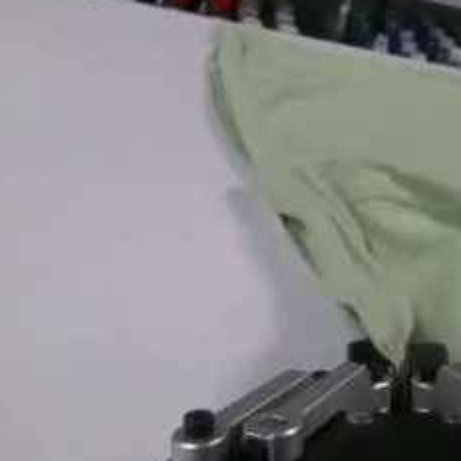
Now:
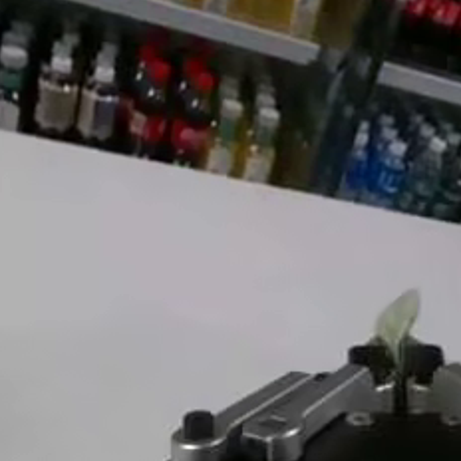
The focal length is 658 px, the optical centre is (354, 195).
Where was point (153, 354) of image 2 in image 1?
[152, 131]
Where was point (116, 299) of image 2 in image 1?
[119, 94]
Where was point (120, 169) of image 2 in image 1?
[125, 12]
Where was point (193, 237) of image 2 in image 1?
[192, 60]
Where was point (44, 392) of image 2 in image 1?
[54, 146]
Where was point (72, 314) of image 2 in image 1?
[79, 101]
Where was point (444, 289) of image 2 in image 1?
[434, 112]
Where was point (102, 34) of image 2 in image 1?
out of view
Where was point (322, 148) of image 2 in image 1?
hidden
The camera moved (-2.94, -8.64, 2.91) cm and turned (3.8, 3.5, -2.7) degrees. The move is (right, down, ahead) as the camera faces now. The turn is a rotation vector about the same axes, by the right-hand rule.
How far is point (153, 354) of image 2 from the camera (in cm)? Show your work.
In image 1: (152, 131)
Lens distortion: small
Corrected for the turn = (152, 131) rotated by (-3.8, -3.5, 2.7) degrees = (111, 163)
Shift in y = 163 - 354 = -191 px
Pixels from centre = 163 - 195 = -32 px
Depth = (focal length × move down - pixels from centre × move ahead) / shift = (658 × (-8.64) - (-32) × 2.91) / (-191) = (-5685.12 - (-93.12)) / (-191) = -5592 / (-191) = 29.3 cm
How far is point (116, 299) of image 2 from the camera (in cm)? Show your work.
In image 1: (119, 94)
Lens distortion: small
Corrected for the turn = (119, 94) rotated by (-3.8, -3.5, 2.7) degrees = (79, 124)
Shift in y = 124 - 299 = -175 px
Pixels from centre = 124 - 195 = -71 px
Depth = (focal length × move down - pixels from centre × move ahead) / shift = (658 × (-8.64) - (-71) × 2.91) / (-175) = (-5685.12 - (-206.61)) / (-175) = -5478.51 / (-175) = 31.3 cm
